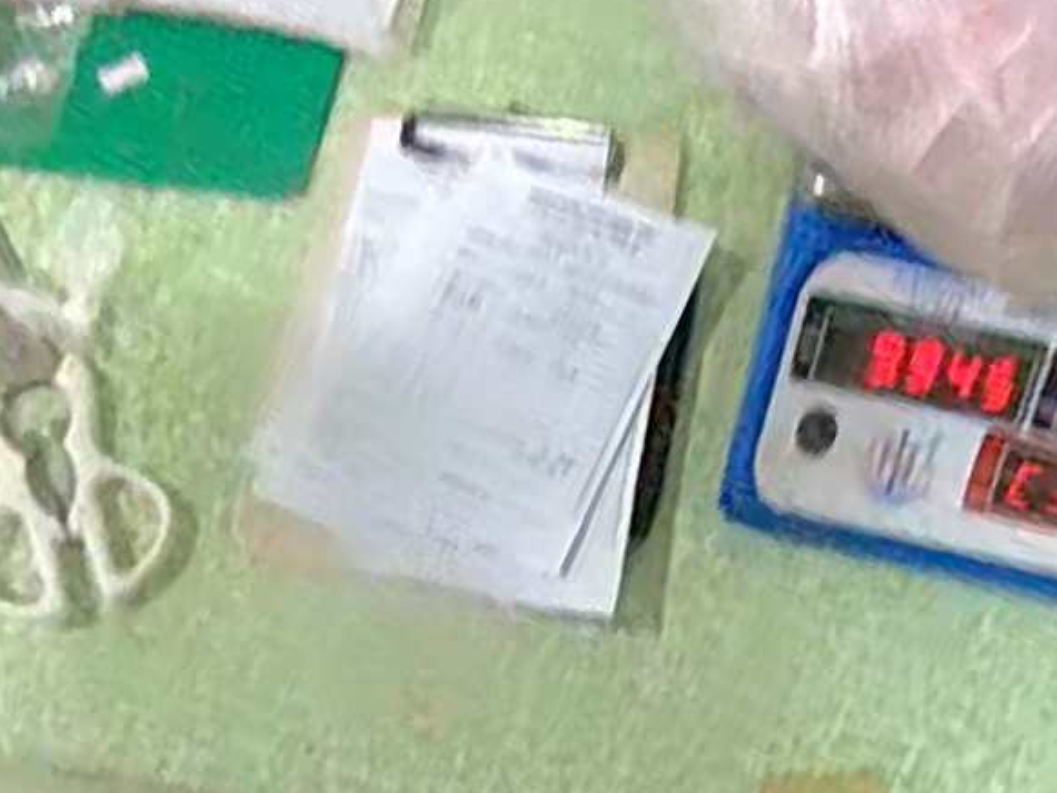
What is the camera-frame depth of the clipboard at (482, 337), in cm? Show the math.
Edge pixels: (584, 128), (458, 596)
Physical size across the line of sight ~ 19.9 cm
Size in pixels = sqrt((584 - 458)**2 + (596 - 128)**2) = 485 px
Focal length ~ 1310 px
Distance from the camera = focal length * physical size / size in pixels = 1310 * 19.9 / 485 = 53.8 cm
